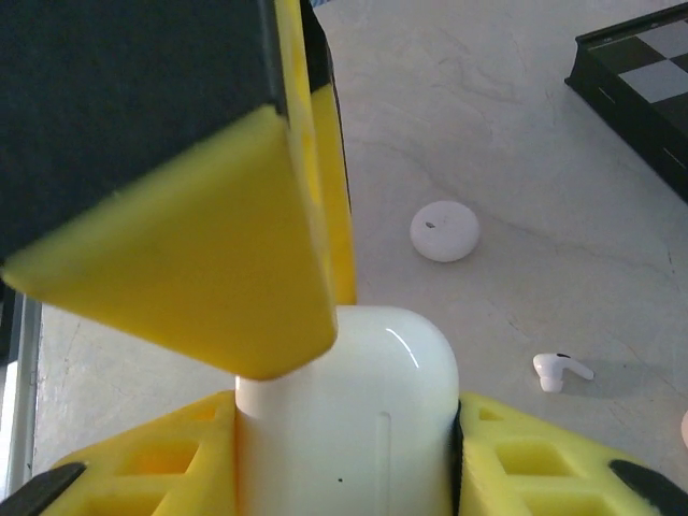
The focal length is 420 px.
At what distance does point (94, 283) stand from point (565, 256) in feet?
1.016

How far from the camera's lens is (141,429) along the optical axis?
0.073 m

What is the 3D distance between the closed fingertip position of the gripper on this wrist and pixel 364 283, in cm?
22.1

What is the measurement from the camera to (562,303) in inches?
10.82

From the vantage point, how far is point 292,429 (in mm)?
74

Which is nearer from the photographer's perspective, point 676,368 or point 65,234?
point 65,234

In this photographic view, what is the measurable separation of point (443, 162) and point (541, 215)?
0.094 metres

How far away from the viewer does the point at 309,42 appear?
0.339 feet

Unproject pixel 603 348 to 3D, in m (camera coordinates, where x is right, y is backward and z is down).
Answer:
(0.161, -0.254, 0.054)

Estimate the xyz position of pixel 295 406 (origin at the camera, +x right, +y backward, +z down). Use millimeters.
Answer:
(-8, -75, 26)

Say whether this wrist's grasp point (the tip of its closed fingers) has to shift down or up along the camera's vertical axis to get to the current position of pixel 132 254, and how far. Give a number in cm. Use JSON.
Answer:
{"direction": "up", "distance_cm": 3.6}

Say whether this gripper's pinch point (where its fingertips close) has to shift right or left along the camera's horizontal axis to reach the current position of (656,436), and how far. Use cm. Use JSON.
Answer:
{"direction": "right", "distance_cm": 16.8}

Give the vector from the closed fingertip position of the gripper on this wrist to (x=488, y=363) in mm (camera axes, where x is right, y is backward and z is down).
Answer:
(92, -170, 30)

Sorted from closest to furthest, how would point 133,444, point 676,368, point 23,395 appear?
1. point 133,444
2. point 676,368
3. point 23,395

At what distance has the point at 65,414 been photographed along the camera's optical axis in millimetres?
300

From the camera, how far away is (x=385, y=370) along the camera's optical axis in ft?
0.243

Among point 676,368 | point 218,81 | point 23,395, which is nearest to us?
point 218,81

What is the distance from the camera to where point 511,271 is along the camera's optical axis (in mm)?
295

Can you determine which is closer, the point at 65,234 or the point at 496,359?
the point at 65,234

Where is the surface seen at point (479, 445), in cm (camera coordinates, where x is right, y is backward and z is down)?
(2.3, -6.8, 3.0)

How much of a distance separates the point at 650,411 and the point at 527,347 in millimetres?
69

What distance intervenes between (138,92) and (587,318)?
0.955ft

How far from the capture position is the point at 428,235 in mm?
304

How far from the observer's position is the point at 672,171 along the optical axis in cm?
30.0

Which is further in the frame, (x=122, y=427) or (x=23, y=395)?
(x=23, y=395)

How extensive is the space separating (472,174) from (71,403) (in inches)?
14.01
